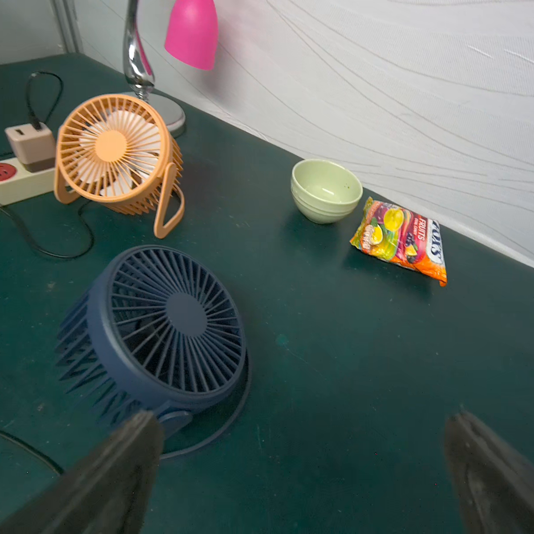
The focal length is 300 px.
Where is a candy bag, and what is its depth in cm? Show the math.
Position in the image: (398, 236)
Endpoints: (362, 220), (443, 255)
Span in the image = √((443 − 362)² + (255 − 220)²) = 88 px
Real span ≈ 13.5 cm
Depth = focal length × real span ÷ span in the image = 300 × 13.5 ÷ 88 = 46.0 cm
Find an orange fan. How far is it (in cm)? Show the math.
Position in the image: (119, 162)
Endpoints: (108, 207), (146, 103)
Span in the image = √((146 − 108)² + (207 − 103)²) = 111 px
Real span ≈ 12.9 cm
Depth = focal length × real span ÷ span in the image = 300 × 12.9 ÷ 111 = 34.9 cm
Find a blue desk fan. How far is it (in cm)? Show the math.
Position in the image: (152, 340)
Endpoints: (89, 289), (220, 400)
Span in the image = √((220 − 89)² + (400 − 289)²) = 172 px
Real span ≈ 11.6 cm
Depth = focal length × real span ÷ span in the image = 300 × 11.6 ÷ 172 = 20.2 cm
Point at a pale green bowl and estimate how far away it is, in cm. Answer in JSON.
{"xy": [330, 206], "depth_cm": 45.1}
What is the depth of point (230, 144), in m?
0.622
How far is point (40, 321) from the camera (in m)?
0.302
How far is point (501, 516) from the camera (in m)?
0.066
